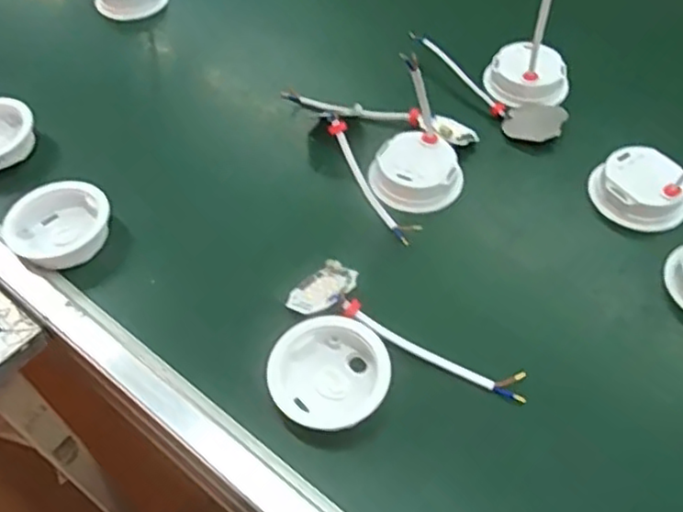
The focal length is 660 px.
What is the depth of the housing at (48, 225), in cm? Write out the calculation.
Edge pixels: (0, 229), (108, 229)
Actual span ≈ 8.0 cm
Apparent span = 108 - 0 = 108 px
Depth = focal length * actual span / apparent span = 660 * 8.0 / 108 = 48.9 cm
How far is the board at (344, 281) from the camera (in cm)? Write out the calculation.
Edge pixels: (301, 281), (525, 373)
Actual span ≈ 15.4 cm
Apparent span = sqrt((525 - 301)^2 + (373 - 281)^2) = 242 px
Depth = focal length * actual span / apparent span = 660 * 15.4 / 242 = 42.0 cm
